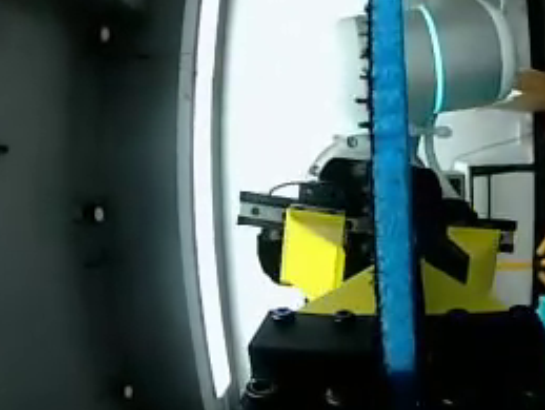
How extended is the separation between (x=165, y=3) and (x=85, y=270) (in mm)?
2034

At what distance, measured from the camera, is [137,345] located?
11.511ft

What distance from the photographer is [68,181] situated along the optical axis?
2.878 meters

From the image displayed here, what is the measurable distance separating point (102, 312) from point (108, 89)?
1.668 meters

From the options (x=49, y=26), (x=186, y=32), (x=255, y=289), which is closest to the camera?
(x=49, y=26)

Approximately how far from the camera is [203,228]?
126.16 inches

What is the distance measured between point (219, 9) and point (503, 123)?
2.379m

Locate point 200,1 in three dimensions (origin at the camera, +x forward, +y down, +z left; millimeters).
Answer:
(2954, -1410, 580)

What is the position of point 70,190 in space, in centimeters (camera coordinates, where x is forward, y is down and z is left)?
(290.0, -2.1, 142.5)

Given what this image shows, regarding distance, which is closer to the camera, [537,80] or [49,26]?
[537,80]

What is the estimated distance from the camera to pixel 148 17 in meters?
3.132

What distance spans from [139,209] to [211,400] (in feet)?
5.571

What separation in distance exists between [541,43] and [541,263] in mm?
1738

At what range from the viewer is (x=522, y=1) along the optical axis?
268.8 cm

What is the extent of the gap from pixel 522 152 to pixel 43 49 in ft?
11.140

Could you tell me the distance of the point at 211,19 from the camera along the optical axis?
302.7cm

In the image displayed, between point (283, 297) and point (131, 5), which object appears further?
point (283, 297)

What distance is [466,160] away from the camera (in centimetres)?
296.7

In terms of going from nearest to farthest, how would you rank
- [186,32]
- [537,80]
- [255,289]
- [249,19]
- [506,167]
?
[537,80]
[506,167]
[186,32]
[249,19]
[255,289]

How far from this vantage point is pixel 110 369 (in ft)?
10.623

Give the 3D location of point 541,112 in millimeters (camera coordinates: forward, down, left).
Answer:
(2549, -576, -1800)

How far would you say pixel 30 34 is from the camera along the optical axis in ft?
7.590

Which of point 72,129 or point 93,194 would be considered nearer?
point 72,129
